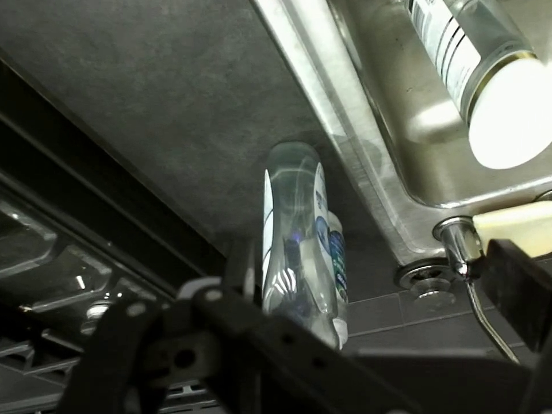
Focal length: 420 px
In this picture, how far from the camera is point [54, 143]?
=> about 32.7cm
In this picture, how far from the camera is point [1, 237]?
=> about 37.6cm
In this picture, how far from the camera is the sink seen at [326, 75]?
=> about 30.3cm
In this picture, how far from the camera is point [541, 29]?
=> about 40.9cm
